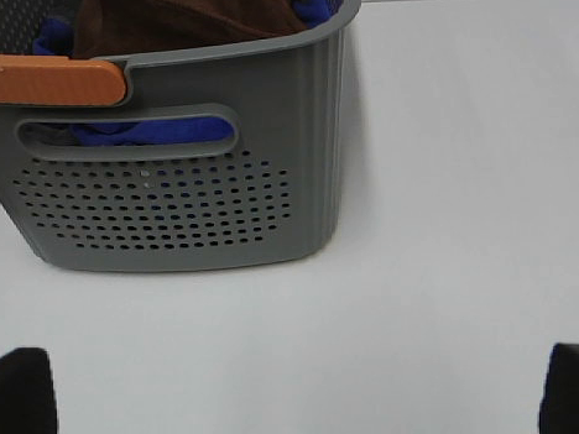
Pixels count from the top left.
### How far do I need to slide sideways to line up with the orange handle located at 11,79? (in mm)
Left: 138 mm.

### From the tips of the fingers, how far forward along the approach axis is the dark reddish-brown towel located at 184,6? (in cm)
About 36.3 cm.

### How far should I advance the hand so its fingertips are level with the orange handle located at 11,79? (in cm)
About 20.9 cm.

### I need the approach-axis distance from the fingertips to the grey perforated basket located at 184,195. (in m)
About 0.264 m.

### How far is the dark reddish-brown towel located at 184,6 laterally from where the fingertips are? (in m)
Left: 0.076 m.

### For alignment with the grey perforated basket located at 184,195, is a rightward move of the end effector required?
No.

